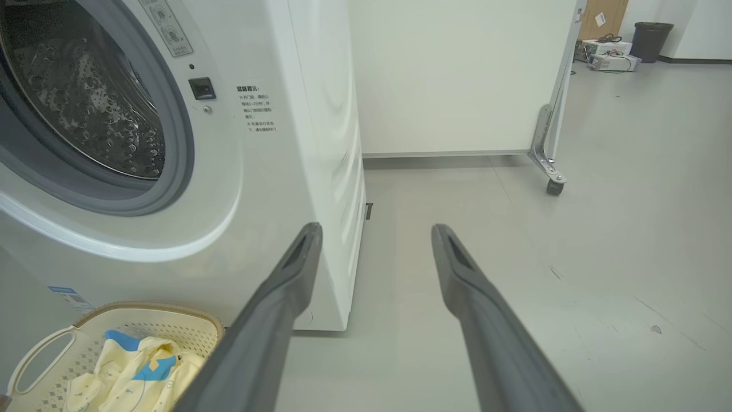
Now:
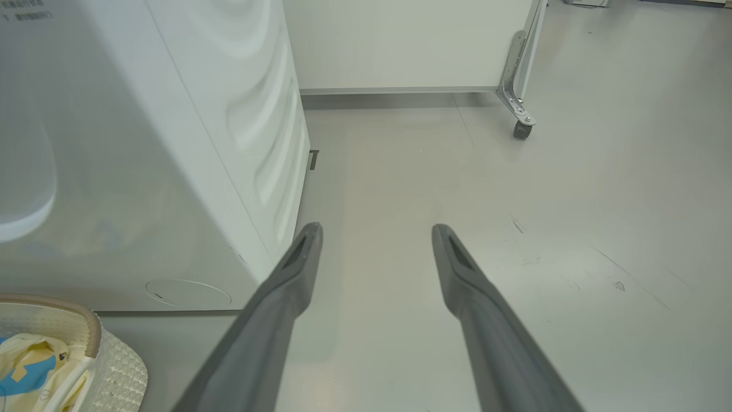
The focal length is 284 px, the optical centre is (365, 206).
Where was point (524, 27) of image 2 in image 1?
[550, 101]
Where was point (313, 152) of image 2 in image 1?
[368, 205]
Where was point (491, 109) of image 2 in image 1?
[525, 168]
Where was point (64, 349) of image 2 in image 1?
[179, 352]
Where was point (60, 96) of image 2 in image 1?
[260, 168]
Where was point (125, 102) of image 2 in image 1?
[297, 172]
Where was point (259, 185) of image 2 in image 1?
[342, 227]
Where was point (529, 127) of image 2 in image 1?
[561, 184]
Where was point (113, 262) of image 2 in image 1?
[238, 279]
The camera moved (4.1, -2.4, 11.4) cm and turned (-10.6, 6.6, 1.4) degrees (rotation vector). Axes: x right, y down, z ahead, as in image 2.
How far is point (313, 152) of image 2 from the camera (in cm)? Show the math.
Same point in image 1: (368, 205)
Lens distortion: small
With the camera's turn undone = (368, 205) rotated by (10.6, -6.6, -1.4) degrees = (334, 152)
Parallax in x = 334 - 313 = 21 px
Pixels from centre = 334 - 365 = -31 px
Depth = (focal length · move right - pixels from centre · move ahead) / parallax = (284 · 4.1 - (-31) · 11.4) / 21 = (1164.4 - (-353.4)) / 21 = 1517.8 / 21 = 72.3 cm
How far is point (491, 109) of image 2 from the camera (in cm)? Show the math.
Same point in image 1: (525, 168)
Lens distortion: small
With the camera's turn undone = (525, 168) rotated by (10.6, -6.6, -1.4) degrees = (488, 113)
Parallax in y = 113 - 109 = 4 px, too small to triangulate
Depth ≈ 88.1 cm
